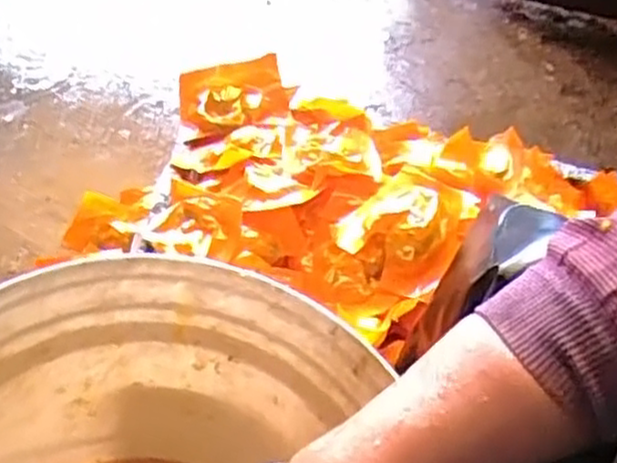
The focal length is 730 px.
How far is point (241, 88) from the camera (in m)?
0.68
